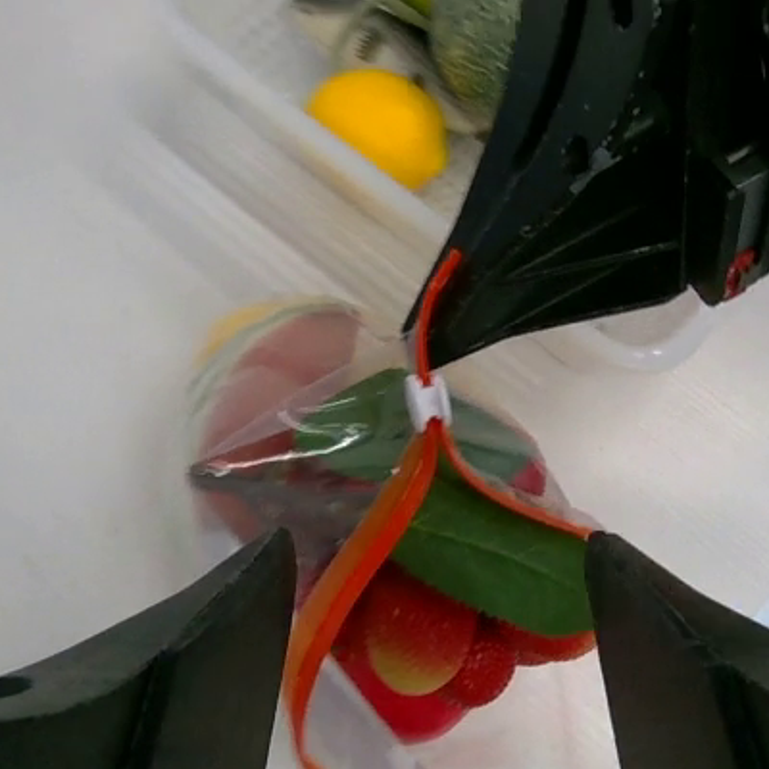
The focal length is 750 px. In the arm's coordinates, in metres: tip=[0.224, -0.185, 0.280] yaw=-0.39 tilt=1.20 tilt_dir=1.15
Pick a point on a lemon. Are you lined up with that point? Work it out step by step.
Lemon: pixel (373, 110)
Going straight down, the gripper lands at: (427, 602)
Offset right in the picture ≈ -0.031 m
Offset up in the picture ≈ 0.289 m
Picture right, in the arm's axes = (cos(yaw), sin(yaw)) = (cos(-0.39), sin(-0.39)) = (0.925, -0.380)
Picture up, in the arm's axes = (-sin(yaw), cos(yaw)) = (0.380, 0.925)
Move = offset right · picture right + offset up · picture up = -0.031 · (0.925, -0.380) + 0.289 · (0.380, 0.925) = (0.081, 0.279) m
New position = tip + move = (0.224, -0.185) + (0.081, 0.279) = (0.305, 0.094) m
Distance to move = √(0.081² + 0.279²) = 0.291 m
Lined up (within 0.02 m)? 0.291 ≥ 0.02, so no
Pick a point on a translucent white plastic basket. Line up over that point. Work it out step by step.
Translucent white plastic basket: pixel (233, 33)
Going straight down, the gripper lands at: (427, 602)
Offset right in the picture ≈ -0.118 m
Offset up in the picture ≈ 0.354 m
Picture right, in the arm's axes = (cos(yaw), sin(yaw)) = (cos(-0.39), sin(-0.39)) = (0.925, -0.380)
Picture up, in the arm's axes = (-sin(yaw), cos(yaw)) = (0.380, 0.925)
Move = offset right · picture right + offset up · picture up = -0.118 · (0.925, -0.380) + 0.354 · (0.380, 0.925) = (0.025, 0.372) m
New position = tip + move = (0.224, -0.185) + (0.025, 0.372) = (0.249, 0.187) m
Distance to move = √(0.025² + 0.372²) = 0.373 m
Lined up already (within 0.02 m)? 0.373 ≥ 0.02, so no
